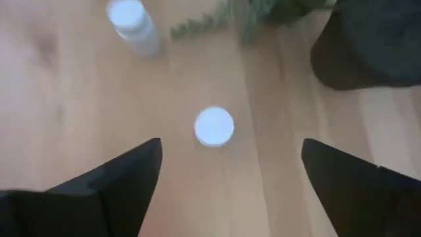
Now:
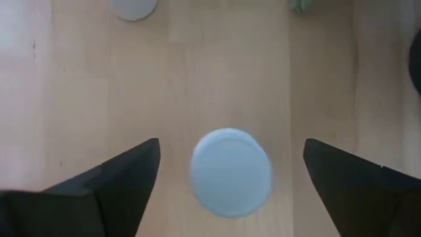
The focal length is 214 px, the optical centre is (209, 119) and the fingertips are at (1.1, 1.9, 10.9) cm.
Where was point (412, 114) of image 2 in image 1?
[319, 99]
